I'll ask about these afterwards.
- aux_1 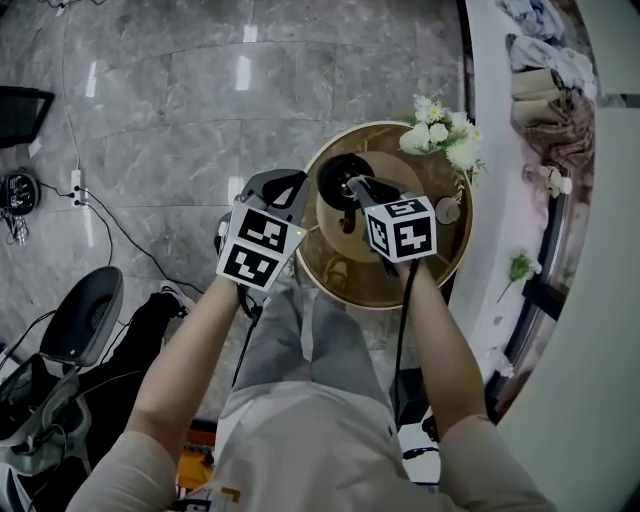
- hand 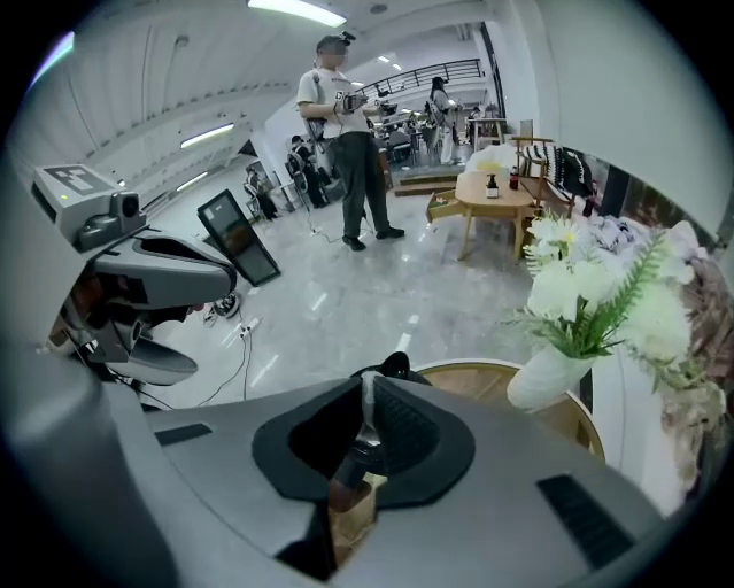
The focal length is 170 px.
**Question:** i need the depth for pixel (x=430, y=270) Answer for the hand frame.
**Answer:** 1243 millimeters

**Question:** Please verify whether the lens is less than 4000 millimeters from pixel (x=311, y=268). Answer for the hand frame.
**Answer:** yes

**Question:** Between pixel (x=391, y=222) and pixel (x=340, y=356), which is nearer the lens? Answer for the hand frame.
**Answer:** pixel (x=340, y=356)

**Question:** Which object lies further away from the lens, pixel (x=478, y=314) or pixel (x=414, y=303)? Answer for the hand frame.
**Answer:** pixel (x=414, y=303)

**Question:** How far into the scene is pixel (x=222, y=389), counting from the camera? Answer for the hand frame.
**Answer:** 1009 millimeters

